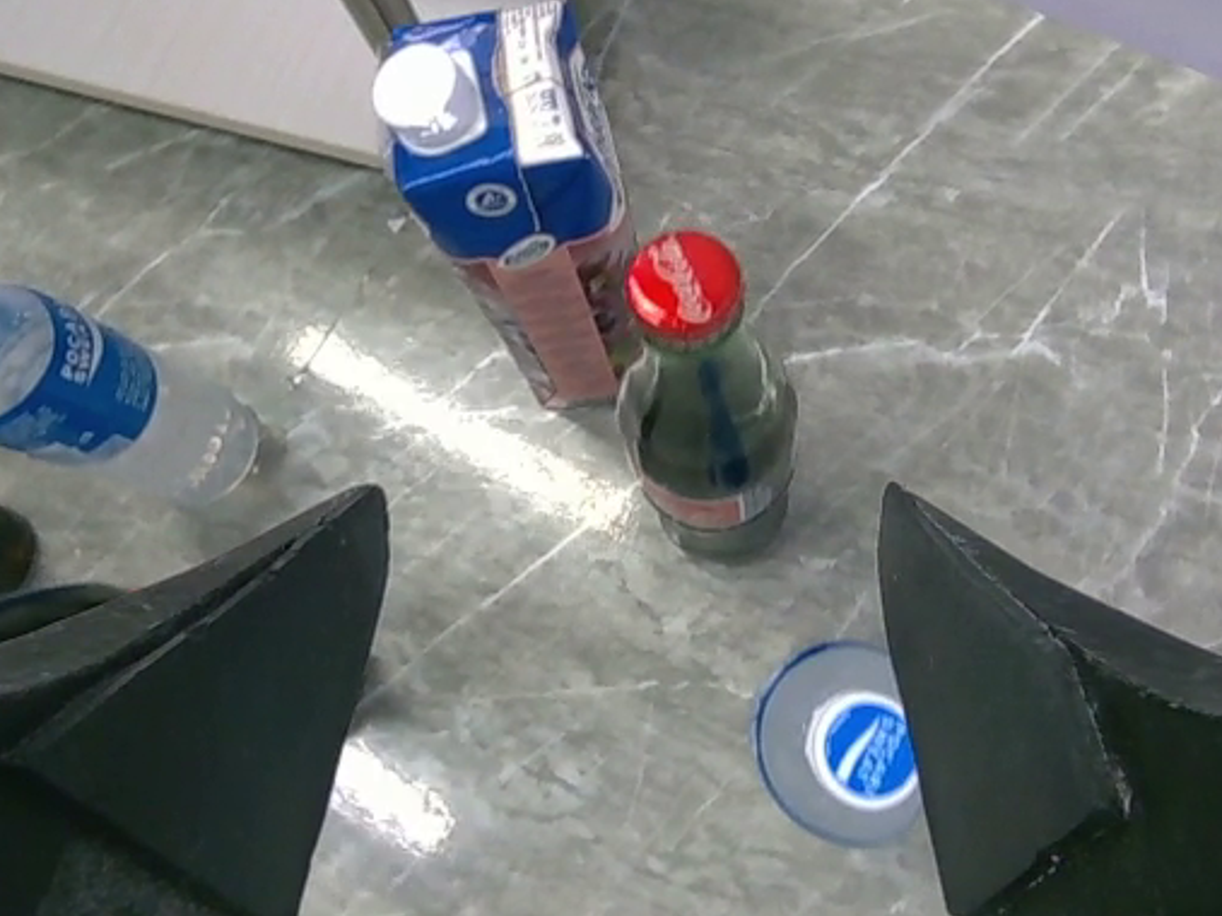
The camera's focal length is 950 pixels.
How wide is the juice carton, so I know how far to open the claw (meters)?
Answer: 0.068 m.
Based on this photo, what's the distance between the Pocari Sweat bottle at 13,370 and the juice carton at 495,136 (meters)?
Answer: 0.218 m.
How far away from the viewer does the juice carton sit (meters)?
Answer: 0.295 m.
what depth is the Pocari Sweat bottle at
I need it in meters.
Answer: 0.359 m.
